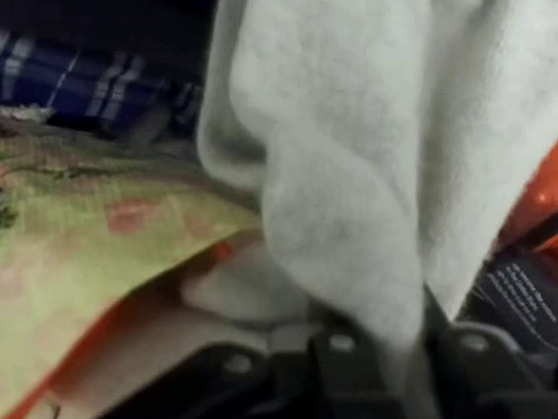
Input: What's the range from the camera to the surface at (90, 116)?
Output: ~40.6 cm.
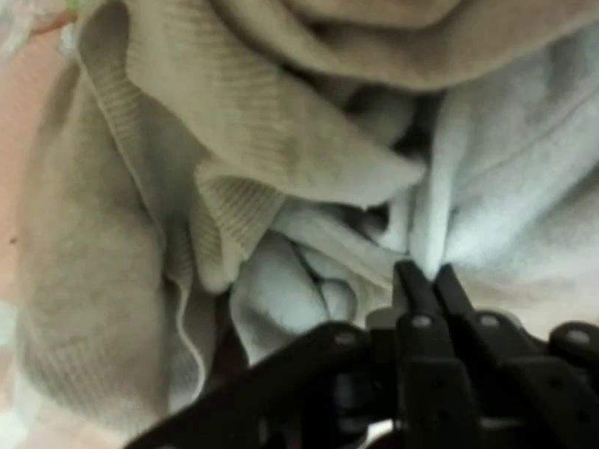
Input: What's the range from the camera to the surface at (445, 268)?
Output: ~15.8 cm.
